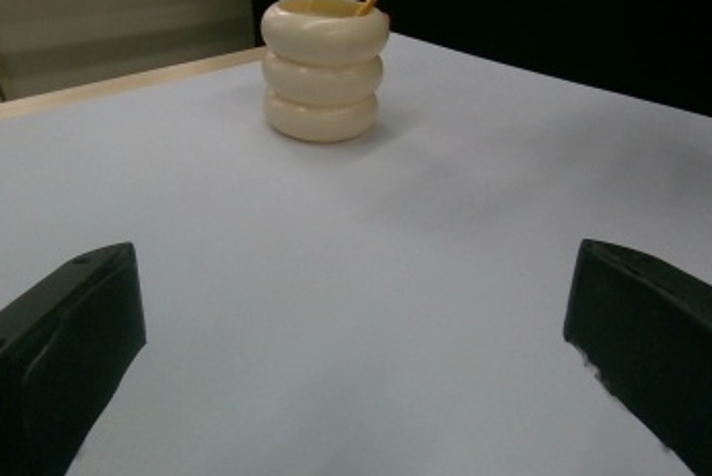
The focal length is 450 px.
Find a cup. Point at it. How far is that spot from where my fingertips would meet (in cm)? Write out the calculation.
Where the fingertips would meet: pixel (346, 258), depth ≈ 11.4 cm
Cup: pixel (326, 42), depth ≈ 32.6 cm
Forward = object depth − fingertip depth = 32.6 − 11.4 = 21.2 cm
Right of the fingertips ≈ 0.3 cm
Down from the fingertips ≈ -14.4 cm
Straight-line distance = √(forward² + right² + down²) = √(21.2² + 0.3² + (-14.4)²) = 25.6 cm
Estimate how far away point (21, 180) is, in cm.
31.4
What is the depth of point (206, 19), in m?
1.696
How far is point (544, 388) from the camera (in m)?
0.200
